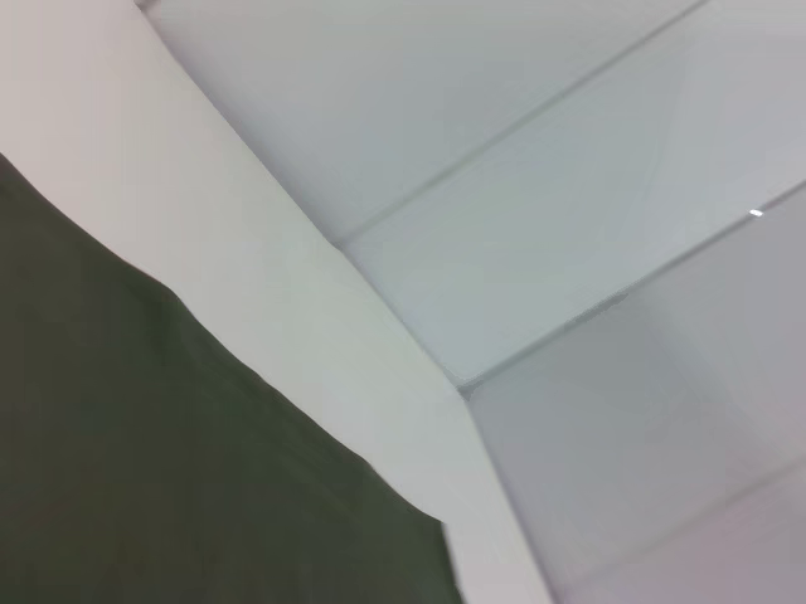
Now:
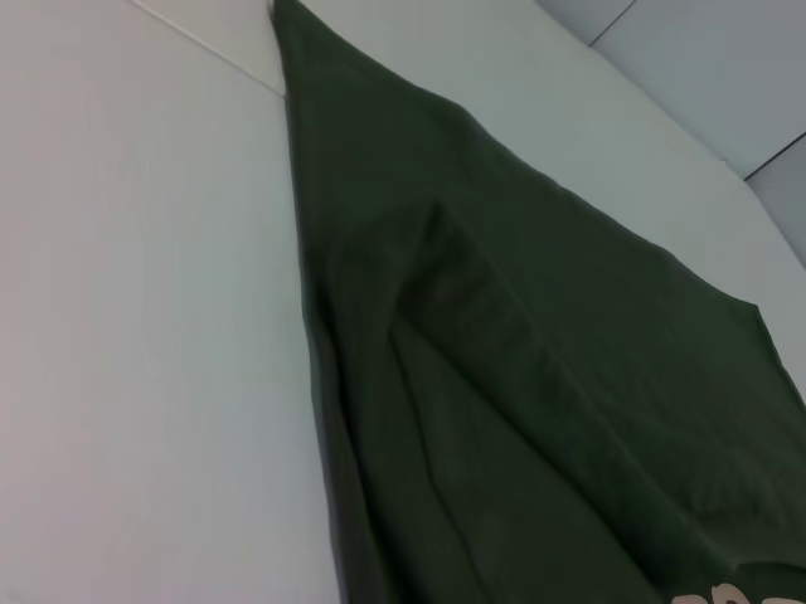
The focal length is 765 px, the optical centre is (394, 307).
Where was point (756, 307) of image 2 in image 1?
[441, 524]
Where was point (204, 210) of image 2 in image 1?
out of view
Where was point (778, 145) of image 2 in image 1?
[489, 365]
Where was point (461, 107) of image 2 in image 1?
[172, 290]
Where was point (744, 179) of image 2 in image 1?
[458, 389]
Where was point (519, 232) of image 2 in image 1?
[202, 432]
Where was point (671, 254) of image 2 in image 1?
[370, 463]
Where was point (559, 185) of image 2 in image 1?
[265, 383]
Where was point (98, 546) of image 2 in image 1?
out of view
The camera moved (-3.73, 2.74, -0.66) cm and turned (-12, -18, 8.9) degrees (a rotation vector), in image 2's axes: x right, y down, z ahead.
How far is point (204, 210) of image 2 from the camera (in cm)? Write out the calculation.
Match in image 1: out of view, so can't triangulate
Depth ≈ 27.4 cm
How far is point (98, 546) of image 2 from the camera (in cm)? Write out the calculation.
Match in image 1: out of view, so can't triangulate
Depth ≈ 17.6 cm
